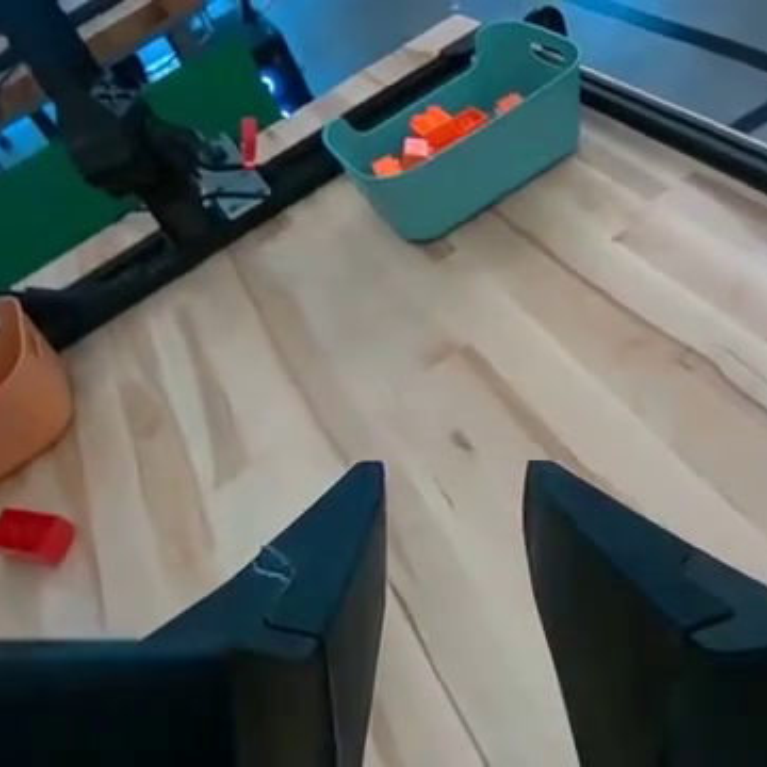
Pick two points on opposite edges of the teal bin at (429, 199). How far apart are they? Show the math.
Real size ≈ 20.7 cm
Edge pixels: (364, 193), (579, 58)
Size in the image = √((579 - 364)² + (193 - 58)²) = 254 px
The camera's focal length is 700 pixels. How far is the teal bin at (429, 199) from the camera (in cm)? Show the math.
Distance = focal length · real size / size in the image = 700 · 20.7 / 254 = 57.0 cm
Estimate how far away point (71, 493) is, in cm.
54.7
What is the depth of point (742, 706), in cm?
5.2
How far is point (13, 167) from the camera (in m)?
1.498
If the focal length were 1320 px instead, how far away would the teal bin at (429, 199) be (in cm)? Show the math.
Distance = focal length · real size / size in the image = 1320 · 20.7 / 254 = 107.6 cm
